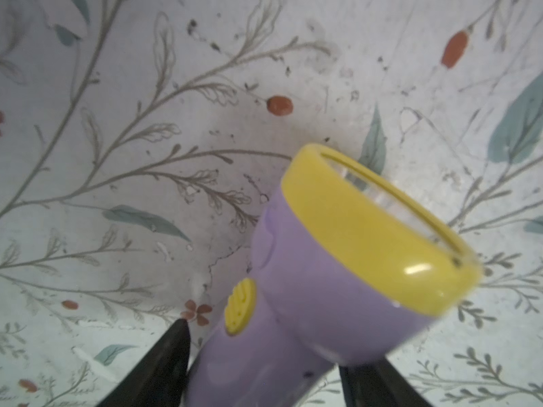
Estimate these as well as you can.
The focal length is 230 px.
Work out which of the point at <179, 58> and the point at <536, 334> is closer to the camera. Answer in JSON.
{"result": "point at <179, 58>"}

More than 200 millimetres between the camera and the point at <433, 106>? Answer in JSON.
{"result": false}

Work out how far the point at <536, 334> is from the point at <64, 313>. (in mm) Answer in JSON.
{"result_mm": 216}

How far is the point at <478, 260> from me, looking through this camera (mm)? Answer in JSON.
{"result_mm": 90}

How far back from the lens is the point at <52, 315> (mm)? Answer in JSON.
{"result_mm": 112}

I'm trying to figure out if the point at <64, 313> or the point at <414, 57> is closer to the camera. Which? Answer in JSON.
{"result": "point at <414, 57>"}

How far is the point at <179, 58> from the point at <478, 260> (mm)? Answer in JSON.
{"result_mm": 126}

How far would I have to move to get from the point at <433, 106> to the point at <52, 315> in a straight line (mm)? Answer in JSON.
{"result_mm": 182}

